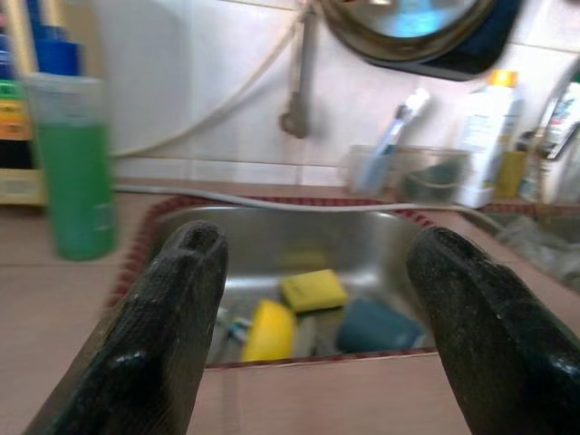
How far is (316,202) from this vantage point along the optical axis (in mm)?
586

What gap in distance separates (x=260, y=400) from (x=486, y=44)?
599 mm

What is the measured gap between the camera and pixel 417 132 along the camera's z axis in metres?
0.649

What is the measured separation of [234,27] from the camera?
0.526m

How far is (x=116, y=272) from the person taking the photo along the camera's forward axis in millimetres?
346

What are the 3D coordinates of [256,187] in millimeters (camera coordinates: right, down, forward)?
(-63, -46, 608)

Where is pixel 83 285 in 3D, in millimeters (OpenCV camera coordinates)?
(-186, 63, 321)

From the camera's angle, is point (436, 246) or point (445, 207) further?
point (445, 207)

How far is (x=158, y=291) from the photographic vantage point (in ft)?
0.218

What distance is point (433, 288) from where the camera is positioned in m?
0.090

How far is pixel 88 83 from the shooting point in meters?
0.309

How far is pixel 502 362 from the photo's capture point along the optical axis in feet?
0.209

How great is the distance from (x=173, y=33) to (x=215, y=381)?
1.545 ft

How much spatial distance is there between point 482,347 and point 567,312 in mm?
383

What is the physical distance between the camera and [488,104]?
1.884 feet

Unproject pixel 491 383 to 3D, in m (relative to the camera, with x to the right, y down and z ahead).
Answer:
(0.037, 0.031, 0.067)

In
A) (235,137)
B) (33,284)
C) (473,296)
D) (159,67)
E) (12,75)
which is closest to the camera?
(473,296)

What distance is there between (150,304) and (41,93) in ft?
1.030

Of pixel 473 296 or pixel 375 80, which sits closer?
pixel 473 296

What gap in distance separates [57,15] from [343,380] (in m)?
0.399

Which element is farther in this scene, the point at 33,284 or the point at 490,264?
the point at 33,284

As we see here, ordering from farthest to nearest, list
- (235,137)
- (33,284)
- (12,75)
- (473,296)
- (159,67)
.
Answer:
(235,137), (159,67), (12,75), (33,284), (473,296)

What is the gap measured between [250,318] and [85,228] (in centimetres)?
27.2
